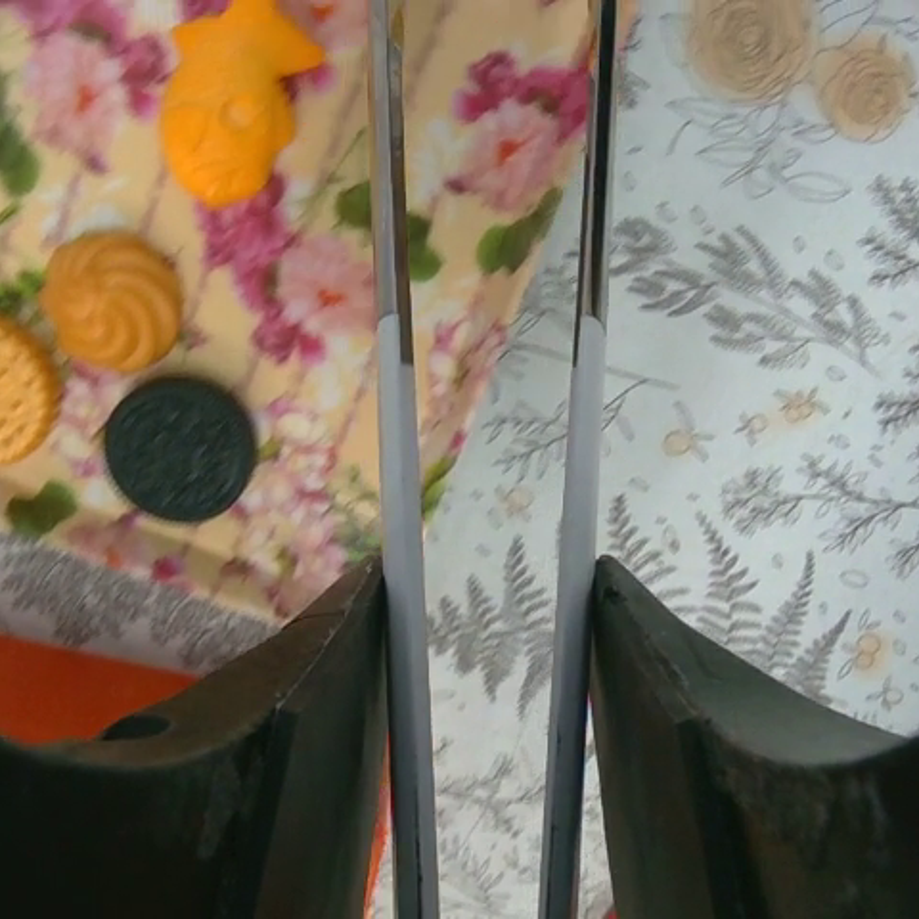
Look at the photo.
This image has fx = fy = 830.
Q1. If the hand sits mid-frame, which side of it, right or left, has less room to spare because of the black cookie?
A1. left

Q2. Is it true that the black cookie is anywhere but the right half of the image?
A2. yes

